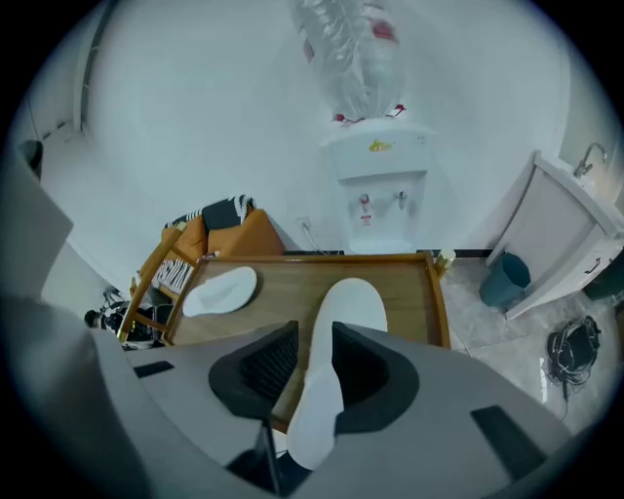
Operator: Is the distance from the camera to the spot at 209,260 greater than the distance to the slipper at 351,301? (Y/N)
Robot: Y
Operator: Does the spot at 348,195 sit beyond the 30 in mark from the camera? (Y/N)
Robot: N
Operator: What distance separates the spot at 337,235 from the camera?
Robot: 37.6 in
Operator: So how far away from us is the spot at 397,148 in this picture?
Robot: 11.0 in
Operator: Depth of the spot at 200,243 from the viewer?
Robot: 38.5 in
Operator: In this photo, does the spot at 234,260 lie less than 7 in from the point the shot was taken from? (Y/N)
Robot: N
